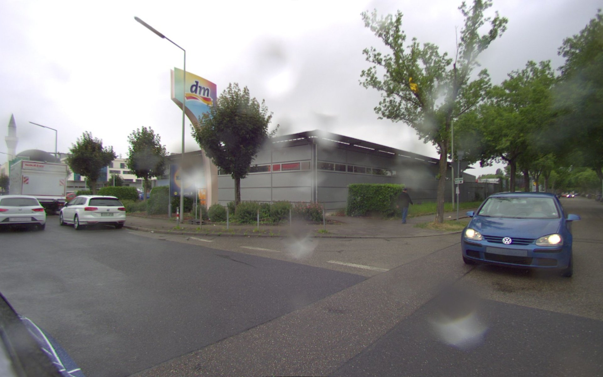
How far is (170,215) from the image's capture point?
1770cm

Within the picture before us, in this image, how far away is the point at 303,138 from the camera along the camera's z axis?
2026 cm

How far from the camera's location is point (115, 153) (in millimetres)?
33211

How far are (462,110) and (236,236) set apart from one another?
36.8 feet

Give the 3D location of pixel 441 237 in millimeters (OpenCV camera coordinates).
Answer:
(4798, 1609, 10373)

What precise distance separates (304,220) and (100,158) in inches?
1055

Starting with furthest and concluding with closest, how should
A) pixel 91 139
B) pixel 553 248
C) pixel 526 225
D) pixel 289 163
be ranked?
pixel 91 139 → pixel 289 163 → pixel 526 225 → pixel 553 248

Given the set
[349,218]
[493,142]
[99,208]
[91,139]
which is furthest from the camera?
[91,139]

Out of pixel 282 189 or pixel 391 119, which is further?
pixel 282 189

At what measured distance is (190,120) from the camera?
19.3 metres

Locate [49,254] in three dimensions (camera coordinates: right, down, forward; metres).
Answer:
(-5.88, 1.55, 7.45)

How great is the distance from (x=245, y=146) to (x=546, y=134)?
22882 mm

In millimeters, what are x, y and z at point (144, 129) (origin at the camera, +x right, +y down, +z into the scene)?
(-11707, -4326, 24091)

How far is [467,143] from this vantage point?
26364 millimetres

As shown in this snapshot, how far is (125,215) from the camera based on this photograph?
1387cm

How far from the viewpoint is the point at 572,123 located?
22018 millimetres

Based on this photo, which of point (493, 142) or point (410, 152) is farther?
point (410, 152)

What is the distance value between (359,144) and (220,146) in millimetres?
11649

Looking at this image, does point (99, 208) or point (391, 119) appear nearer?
point (99, 208)

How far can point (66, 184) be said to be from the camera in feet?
73.9

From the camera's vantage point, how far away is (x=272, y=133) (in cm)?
1727

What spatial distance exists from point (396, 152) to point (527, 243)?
23.8 m

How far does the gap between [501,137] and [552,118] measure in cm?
325
